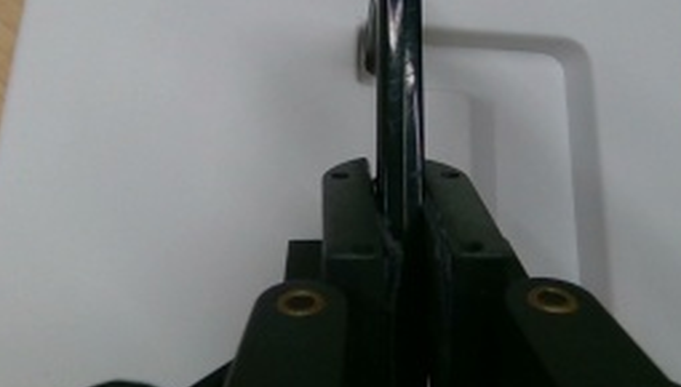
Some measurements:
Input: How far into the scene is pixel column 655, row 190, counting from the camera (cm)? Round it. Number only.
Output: 13
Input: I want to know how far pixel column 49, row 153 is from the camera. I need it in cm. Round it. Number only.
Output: 12
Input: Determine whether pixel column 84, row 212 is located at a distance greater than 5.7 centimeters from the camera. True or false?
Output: true
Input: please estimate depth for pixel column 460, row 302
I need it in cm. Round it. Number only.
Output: 7
